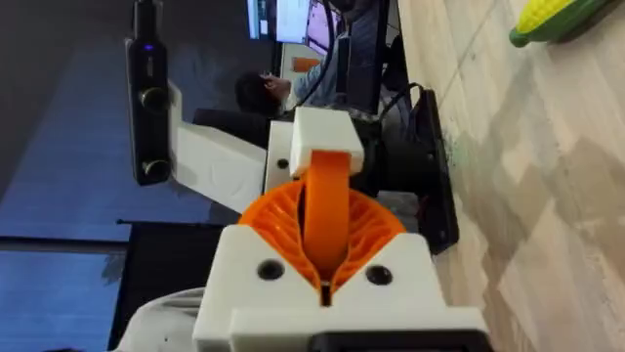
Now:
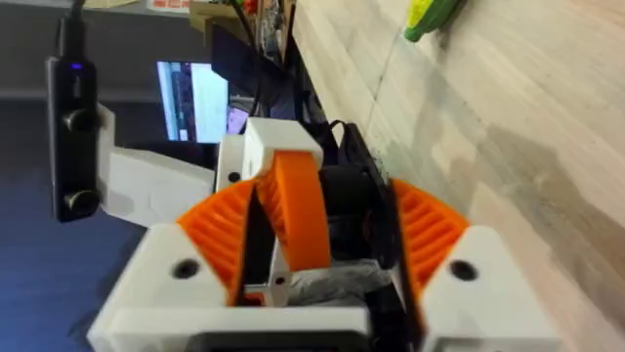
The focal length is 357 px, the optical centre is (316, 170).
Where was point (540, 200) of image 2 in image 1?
[598, 291]
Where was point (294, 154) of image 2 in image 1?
moved
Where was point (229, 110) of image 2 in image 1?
[312, 4]
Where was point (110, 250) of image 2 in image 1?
hidden
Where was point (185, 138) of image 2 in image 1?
[264, 32]
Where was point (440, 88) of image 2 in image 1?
[535, 108]
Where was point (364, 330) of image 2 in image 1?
on the gripper
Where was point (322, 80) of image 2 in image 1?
[411, 20]
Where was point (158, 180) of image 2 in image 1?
[219, 172]
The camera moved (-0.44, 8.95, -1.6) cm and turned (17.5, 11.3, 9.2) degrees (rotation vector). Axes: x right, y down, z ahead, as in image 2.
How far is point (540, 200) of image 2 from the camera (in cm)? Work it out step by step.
Same point in image 1: (598, 291)
Lens distortion: small
Corrected for the turn = (598, 291) rotated by (-17.5, -11.3, -9.2) degrees = (549, 358)
Parallax in y = 358 − 200 = 158 px
Pixels from centre = 358 − 170 = 188 px
Depth = (focal length × move down − pixels from centre × move ahead) / parallax = (357 × 8.95 − 188 × (-1.6)) / 158 = (3195.15 − (-300.8)) / 158 = 3495.95 / 158 = 22.1 cm
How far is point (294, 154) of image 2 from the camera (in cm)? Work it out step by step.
Same point in image 1: it moved, so can't triangulate
Estimated depth ≈ 16.7 cm
